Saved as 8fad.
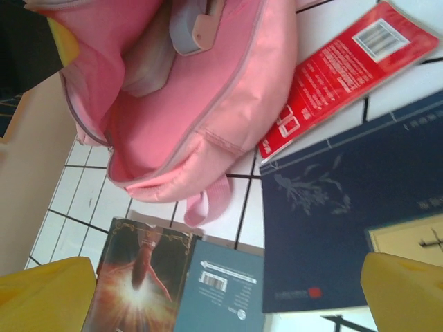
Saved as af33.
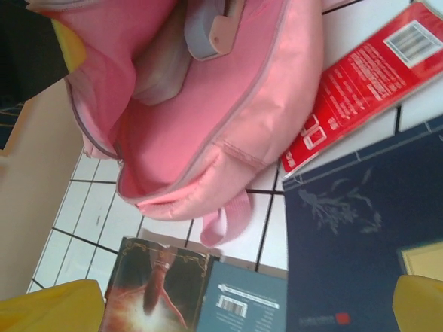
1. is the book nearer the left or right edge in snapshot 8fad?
Right
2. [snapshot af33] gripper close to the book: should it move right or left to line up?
Right
